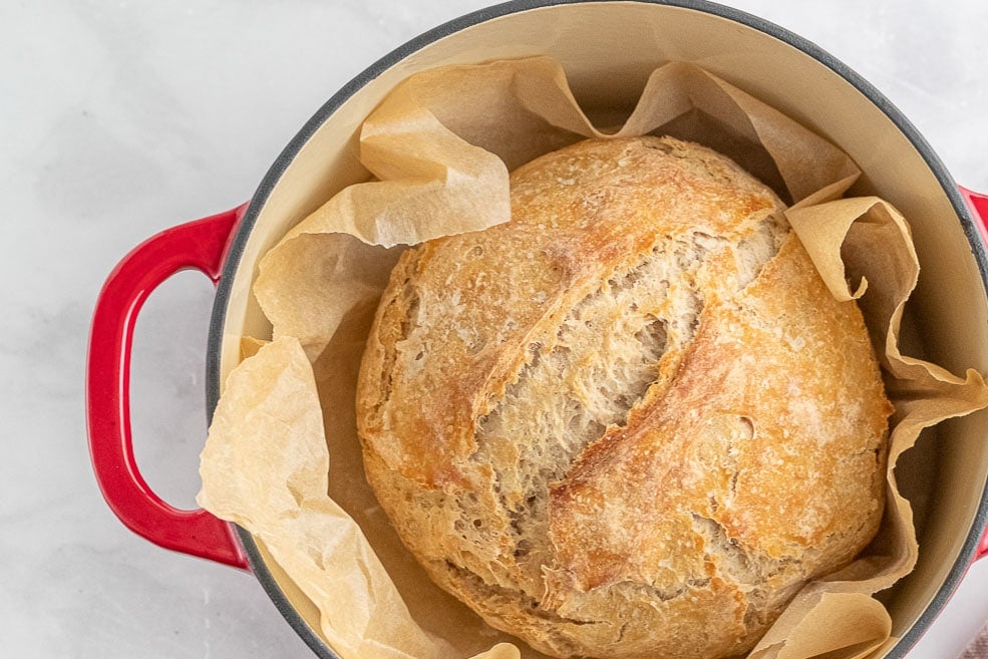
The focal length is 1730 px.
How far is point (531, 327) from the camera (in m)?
0.558
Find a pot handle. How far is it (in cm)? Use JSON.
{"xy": [114, 389], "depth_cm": 54.7}
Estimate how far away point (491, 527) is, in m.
0.571
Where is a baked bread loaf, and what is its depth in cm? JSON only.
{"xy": [624, 407], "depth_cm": 56.2}
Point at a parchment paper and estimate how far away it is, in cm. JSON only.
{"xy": [318, 370], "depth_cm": 61.7}
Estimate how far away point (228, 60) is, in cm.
63.9
